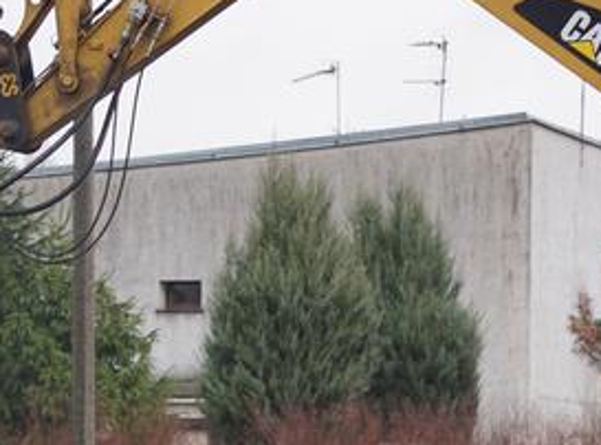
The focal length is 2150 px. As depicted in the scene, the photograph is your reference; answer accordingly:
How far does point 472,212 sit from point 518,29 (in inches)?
1154

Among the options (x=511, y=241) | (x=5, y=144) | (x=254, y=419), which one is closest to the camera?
(x=5, y=144)

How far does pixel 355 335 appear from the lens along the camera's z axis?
34517mm

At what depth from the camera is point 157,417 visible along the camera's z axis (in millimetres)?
32721

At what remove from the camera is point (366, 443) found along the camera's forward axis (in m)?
29.1

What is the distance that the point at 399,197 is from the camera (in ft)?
124

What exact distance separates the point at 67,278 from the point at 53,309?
2.16 feet

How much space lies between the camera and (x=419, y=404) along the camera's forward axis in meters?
35.8

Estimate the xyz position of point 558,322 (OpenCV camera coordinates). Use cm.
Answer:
(510, 198, 4238)

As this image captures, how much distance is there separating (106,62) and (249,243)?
22.0 m

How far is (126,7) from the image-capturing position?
13714 millimetres

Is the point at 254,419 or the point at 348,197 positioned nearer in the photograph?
the point at 254,419

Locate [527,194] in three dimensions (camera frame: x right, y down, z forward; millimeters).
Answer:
(4354, -536, 41232)

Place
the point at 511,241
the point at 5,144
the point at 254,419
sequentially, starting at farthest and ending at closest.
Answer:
the point at 511,241
the point at 254,419
the point at 5,144

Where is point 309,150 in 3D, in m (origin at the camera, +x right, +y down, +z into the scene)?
(0.18, -1.46, 44.04)

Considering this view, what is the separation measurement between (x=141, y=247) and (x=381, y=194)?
578 cm

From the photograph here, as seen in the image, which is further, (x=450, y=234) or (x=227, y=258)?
(x=450, y=234)

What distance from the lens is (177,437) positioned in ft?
104

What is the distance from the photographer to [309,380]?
112 ft

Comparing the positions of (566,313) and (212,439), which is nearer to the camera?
(212,439)

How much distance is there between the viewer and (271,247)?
3497 centimetres

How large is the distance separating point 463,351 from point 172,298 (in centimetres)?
1111

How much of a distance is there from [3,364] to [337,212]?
1123 centimetres
